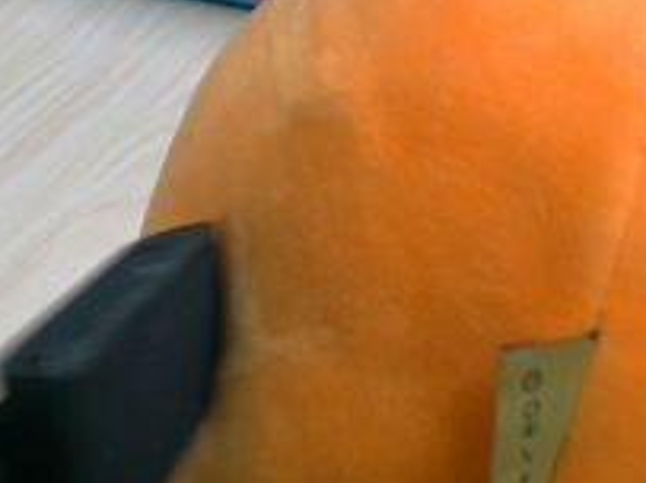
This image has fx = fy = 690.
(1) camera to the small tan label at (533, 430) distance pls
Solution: 7 centimetres.
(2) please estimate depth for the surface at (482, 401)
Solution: 7 centimetres.
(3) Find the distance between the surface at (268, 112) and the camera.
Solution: 8 centimetres.
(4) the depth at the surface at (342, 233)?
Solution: 8 centimetres.
